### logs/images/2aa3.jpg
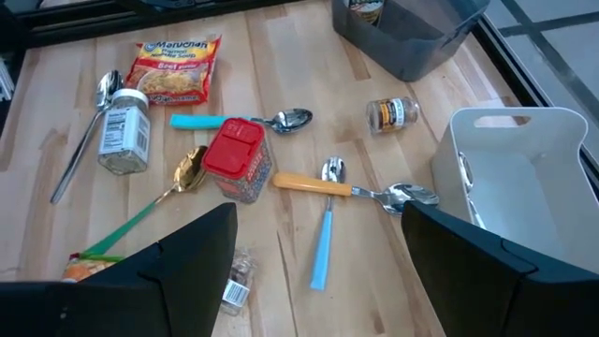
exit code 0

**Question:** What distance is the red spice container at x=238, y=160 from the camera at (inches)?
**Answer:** I'd estimate 12.0 inches.

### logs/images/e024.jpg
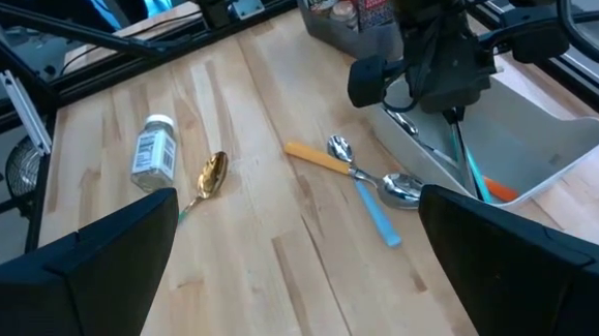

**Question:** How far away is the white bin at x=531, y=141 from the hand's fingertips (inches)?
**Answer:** Estimated at 14.5 inches.

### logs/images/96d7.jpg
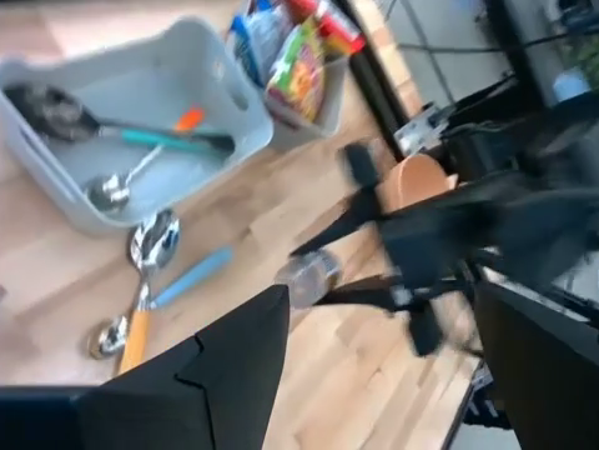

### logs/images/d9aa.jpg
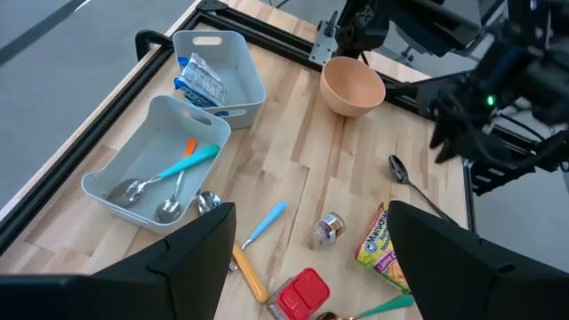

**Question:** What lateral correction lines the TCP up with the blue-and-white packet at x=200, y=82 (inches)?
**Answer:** Should be 6.3 inches to the left.

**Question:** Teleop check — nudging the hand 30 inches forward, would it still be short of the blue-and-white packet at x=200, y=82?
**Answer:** no

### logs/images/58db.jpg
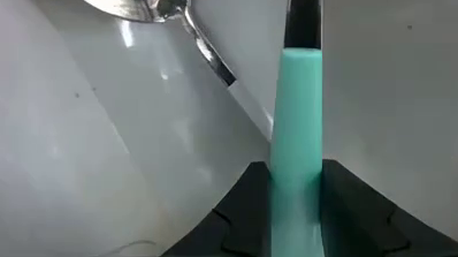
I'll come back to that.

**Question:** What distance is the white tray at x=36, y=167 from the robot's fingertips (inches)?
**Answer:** The fingertips are 3.3 inches from the white tray at x=36, y=167.

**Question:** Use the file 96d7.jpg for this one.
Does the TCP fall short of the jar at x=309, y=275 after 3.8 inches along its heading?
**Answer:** yes

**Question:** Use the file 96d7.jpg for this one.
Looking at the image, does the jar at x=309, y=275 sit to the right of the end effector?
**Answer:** no

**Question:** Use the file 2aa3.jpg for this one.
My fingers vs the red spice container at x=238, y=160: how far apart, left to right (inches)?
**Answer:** 2.8 inches to the left, approximately.

